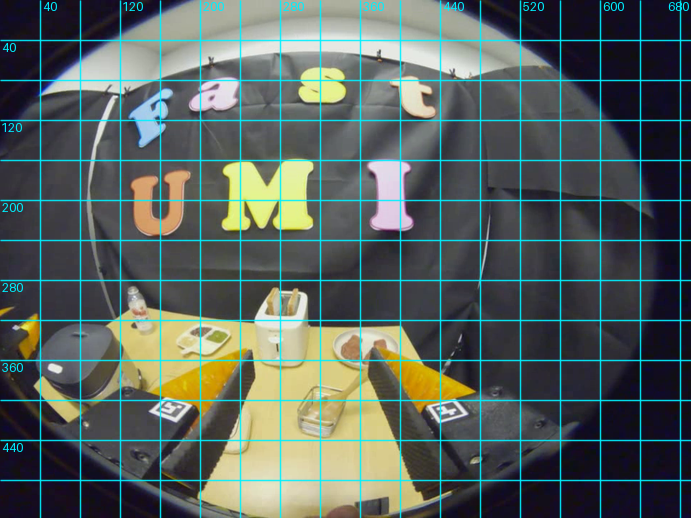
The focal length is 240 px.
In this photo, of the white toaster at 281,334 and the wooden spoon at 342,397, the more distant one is the white toaster.
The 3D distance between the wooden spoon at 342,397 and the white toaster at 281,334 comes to 24.2 centimeters.
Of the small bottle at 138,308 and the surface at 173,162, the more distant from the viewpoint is the surface at 173,162.
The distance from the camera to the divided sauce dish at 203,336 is 61.1 centimeters.
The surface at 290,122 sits 74.2 centimeters from the camera.
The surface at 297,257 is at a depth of 84.4 centimeters.
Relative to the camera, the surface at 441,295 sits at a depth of 92.7 centimeters.
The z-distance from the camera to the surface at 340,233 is 84.2 centimeters.
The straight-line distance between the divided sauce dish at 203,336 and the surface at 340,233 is 62.8 centimeters.
